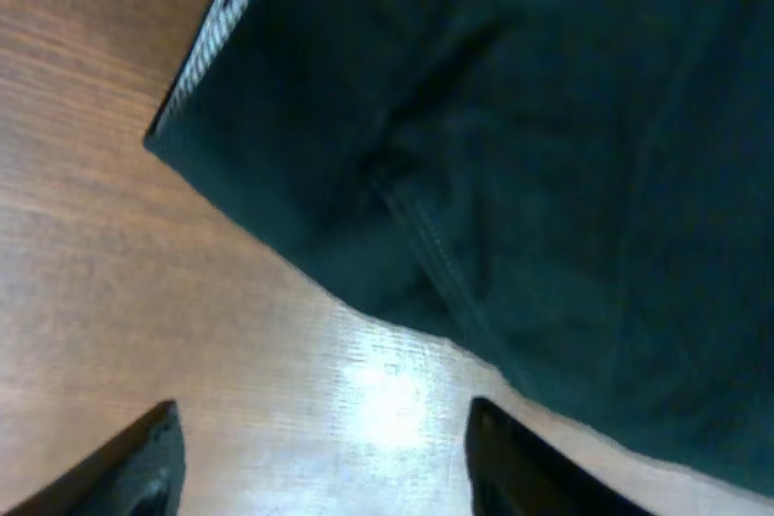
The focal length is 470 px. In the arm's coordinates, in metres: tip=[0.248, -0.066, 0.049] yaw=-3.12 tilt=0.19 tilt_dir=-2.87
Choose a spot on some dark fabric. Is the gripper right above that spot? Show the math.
Dark fabric: at (500, 159)
Going straight down, the gripper lands at: (290, 285)
Error right in the image ≈ 0.067 m
Error up in the image ≈ 0.040 m
Image right, in the arm's axes = (cos(yaw), sin(yaw)) = (cos(-3.12), sin(-3.12)) = (-1.000, -0.022)
Image up, in the arm's axes = (-sin(yaw), cos(yaw)) = (0.022, -1.000)
Move = error right × image right + error up × image up = 0.067 × (-1.000, -0.022) + 0.040 × (0.022, -1.000) = (-0.066, -0.041) m
Target = tip + move = (0.248, -0.066) + (-0.066, -0.041) = (0.182, -0.107) m
Distance to move = √((-0.066)² + (-0.041)²) = 0.078 m
Lined up (within 0.02 m)? 0.078 ≥ 0.02, so no
